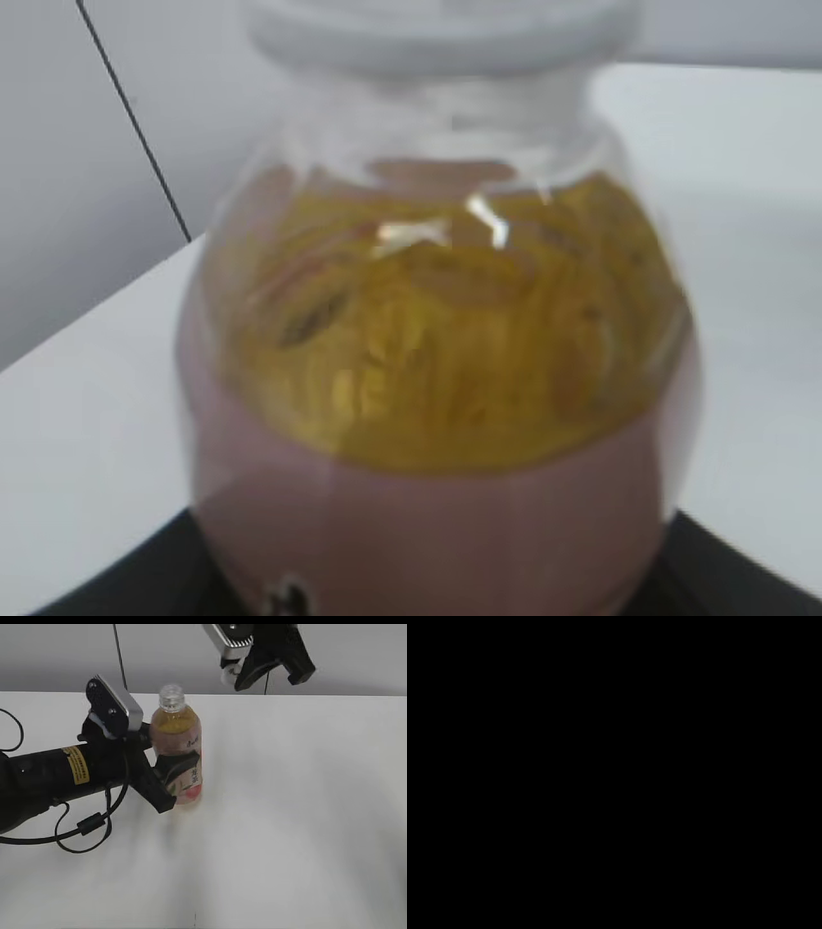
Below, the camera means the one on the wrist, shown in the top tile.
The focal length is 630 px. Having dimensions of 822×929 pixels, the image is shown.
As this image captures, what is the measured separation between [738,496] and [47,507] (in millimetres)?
324

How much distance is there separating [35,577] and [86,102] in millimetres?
347

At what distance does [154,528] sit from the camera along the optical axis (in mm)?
300

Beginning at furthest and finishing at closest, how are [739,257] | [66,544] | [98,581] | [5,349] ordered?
[5,349]
[739,257]
[66,544]
[98,581]

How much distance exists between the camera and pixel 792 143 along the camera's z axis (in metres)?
0.473

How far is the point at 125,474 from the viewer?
0.329 m

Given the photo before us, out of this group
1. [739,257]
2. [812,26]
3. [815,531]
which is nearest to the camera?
[815,531]

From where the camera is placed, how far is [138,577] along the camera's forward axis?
2.87 inches

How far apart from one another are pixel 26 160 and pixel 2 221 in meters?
0.048

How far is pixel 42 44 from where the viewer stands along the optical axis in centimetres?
45.2

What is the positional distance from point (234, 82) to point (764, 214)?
0.445 m

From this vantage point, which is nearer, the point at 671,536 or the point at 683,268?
the point at 671,536

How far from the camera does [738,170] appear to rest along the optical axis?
0.456 meters

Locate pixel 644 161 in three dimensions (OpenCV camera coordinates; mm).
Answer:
(180, -96, 490)

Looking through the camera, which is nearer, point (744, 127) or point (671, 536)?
point (671, 536)

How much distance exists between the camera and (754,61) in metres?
0.592

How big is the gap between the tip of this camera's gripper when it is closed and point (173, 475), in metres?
0.245

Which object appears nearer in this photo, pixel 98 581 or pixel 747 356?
pixel 98 581

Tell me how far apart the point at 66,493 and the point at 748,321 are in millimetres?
367

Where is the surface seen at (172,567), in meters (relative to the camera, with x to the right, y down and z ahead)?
(-0.028, 0.033, 0.075)

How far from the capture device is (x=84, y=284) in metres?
0.527

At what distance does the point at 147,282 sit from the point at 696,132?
17.57 inches

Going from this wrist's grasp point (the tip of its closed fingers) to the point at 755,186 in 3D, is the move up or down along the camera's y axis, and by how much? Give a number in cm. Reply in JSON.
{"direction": "up", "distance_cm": 10.0}

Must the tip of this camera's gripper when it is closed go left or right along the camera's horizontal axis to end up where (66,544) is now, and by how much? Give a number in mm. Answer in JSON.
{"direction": "left", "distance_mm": 165}

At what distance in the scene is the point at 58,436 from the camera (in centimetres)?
36.1

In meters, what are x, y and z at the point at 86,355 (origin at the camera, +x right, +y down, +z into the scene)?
(-0.213, 0.045, 0.418)

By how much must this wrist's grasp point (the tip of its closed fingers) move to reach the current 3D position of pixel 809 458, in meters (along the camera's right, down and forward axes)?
(0.167, 0.042, 0.150)
